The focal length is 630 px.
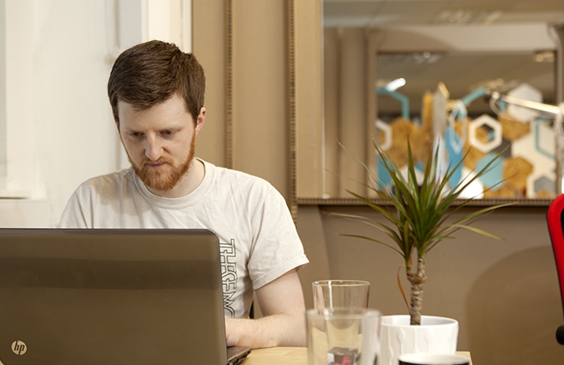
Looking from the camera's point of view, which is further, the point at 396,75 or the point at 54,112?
the point at 396,75

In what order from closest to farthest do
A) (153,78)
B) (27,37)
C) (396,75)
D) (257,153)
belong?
(153,78) → (27,37) → (257,153) → (396,75)

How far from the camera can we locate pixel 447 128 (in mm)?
5280

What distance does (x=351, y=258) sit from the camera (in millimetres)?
2196

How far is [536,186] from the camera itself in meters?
5.16

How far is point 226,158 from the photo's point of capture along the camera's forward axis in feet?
7.58

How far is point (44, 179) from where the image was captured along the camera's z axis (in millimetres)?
1993

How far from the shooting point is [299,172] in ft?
7.44

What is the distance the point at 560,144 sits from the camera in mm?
2797

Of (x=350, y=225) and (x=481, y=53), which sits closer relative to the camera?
(x=350, y=225)

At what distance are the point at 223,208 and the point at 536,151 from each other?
4.32 metres

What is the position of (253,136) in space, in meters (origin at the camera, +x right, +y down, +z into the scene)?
(-0.11, -0.17, 2.33)

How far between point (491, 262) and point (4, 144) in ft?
5.14

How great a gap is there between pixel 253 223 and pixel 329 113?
3213mm

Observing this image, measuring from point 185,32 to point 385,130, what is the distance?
3.26 meters

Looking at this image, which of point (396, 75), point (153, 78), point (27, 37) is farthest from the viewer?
point (396, 75)

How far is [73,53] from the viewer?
2.13 m

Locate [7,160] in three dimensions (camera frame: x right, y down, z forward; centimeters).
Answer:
(-79, -6, 185)

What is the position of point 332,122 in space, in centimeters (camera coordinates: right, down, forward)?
(37, -44, 467)

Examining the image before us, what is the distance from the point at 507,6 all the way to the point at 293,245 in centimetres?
440

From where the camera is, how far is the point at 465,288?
2.11 metres

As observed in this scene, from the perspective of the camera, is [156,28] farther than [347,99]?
No

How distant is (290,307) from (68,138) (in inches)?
42.4
